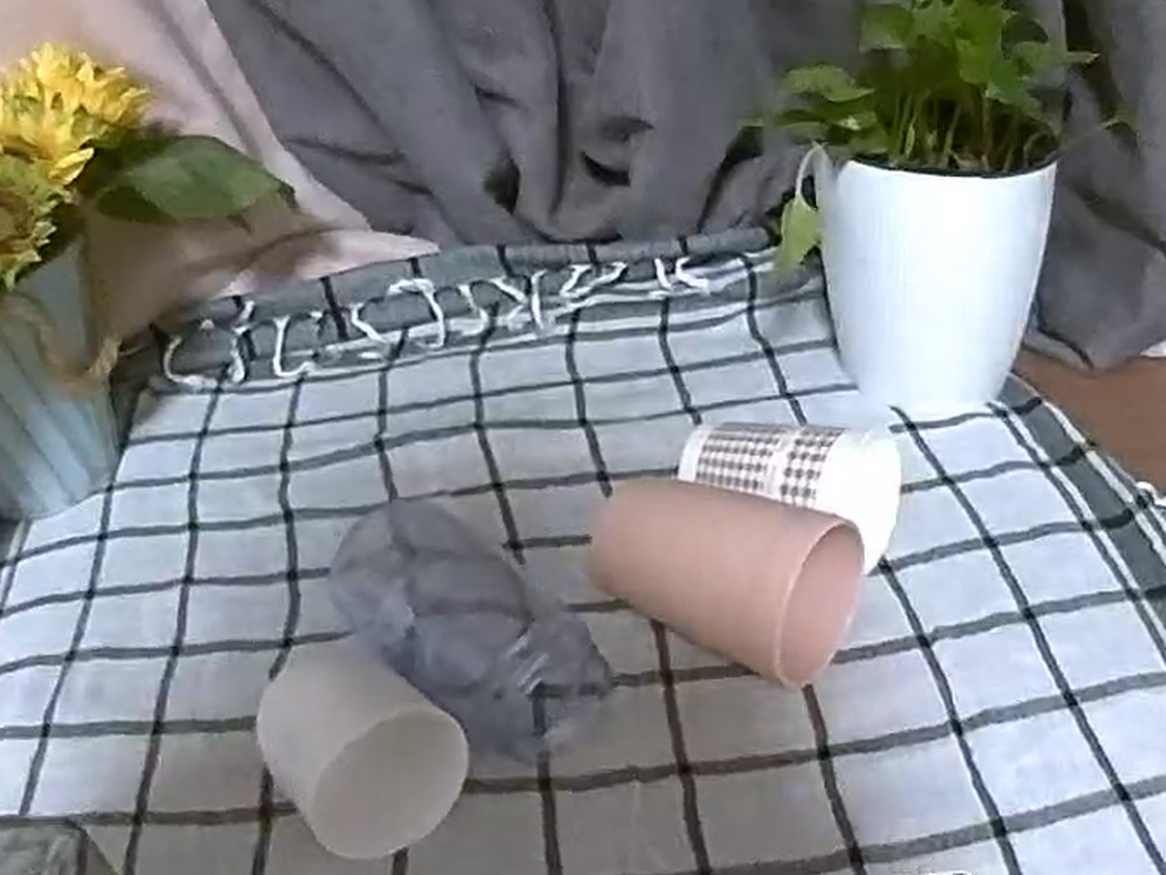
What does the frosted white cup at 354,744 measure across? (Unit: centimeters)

8.6 cm

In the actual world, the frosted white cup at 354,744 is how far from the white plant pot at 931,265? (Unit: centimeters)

38.3 cm

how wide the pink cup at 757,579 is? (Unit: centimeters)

6.6 cm

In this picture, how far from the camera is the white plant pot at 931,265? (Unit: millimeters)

508 mm

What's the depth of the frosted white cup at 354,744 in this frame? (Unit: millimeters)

377 mm

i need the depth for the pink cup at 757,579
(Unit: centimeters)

41.4 cm

